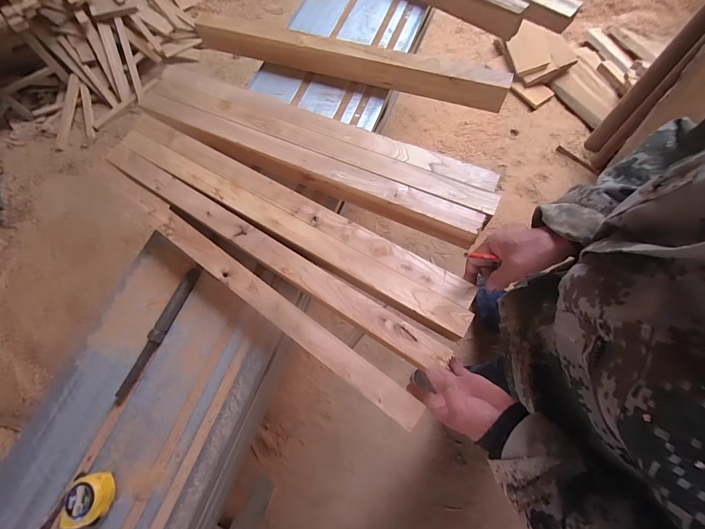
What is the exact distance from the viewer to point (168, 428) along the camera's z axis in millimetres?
483

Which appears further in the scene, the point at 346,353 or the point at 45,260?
the point at 45,260

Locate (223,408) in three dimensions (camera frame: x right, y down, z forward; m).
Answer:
(-0.196, 0.219, 0.487)

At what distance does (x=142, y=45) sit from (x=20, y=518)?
226.5 cm

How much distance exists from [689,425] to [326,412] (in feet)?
4.179

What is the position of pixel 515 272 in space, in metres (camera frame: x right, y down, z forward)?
(0.217, 0.011, 0.430)

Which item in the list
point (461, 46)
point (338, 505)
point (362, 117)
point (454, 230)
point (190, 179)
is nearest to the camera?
point (454, 230)

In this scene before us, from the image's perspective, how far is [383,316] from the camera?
46.0cm

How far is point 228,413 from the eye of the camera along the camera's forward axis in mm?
484

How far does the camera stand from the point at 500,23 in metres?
0.715

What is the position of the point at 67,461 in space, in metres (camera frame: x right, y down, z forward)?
(-0.425, 0.294, 0.477)

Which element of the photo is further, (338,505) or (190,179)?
(338,505)

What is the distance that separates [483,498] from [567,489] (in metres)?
1.083

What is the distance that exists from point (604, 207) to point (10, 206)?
8.055ft

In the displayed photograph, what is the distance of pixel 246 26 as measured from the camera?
6.908 ft

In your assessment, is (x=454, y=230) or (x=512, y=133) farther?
(x=512, y=133)

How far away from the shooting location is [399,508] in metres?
1.167

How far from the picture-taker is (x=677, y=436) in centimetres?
18.0

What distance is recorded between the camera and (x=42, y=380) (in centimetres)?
137.4

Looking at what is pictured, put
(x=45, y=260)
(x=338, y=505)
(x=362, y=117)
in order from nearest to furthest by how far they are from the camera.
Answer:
(x=362, y=117)
(x=338, y=505)
(x=45, y=260)

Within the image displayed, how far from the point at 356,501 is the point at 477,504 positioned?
0.439 metres

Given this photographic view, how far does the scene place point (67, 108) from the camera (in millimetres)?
1825

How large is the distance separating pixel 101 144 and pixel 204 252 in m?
1.991
